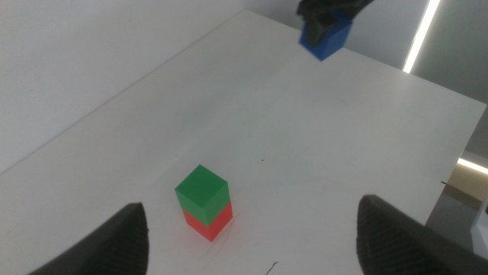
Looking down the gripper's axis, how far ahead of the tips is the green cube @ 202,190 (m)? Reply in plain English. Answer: In the gripper's forward direction, the gap from the tips to the green cube @ 202,190 measures 0.283 meters.
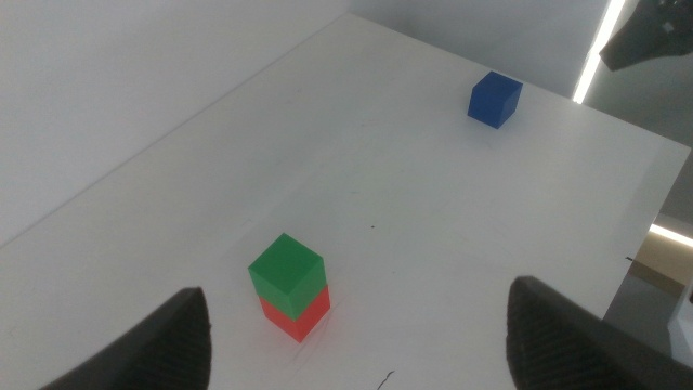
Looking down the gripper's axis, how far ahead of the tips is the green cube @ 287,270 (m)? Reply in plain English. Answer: In the gripper's forward direction, the gap from the tips to the green cube @ 287,270 measures 0.283 meters.
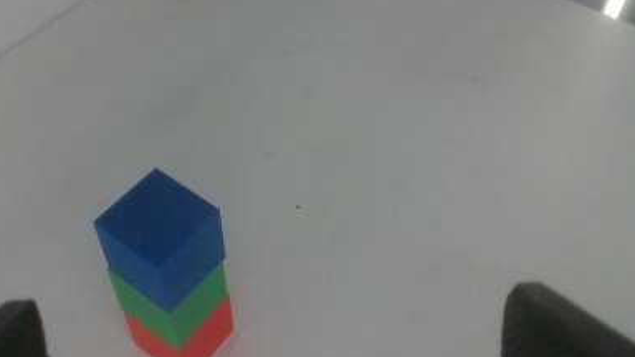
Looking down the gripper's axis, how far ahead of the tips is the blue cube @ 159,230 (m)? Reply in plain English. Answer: In the gripper's forward direction, the gap from the tips to the blue cube @ 159,230 measures 0.261 meters.
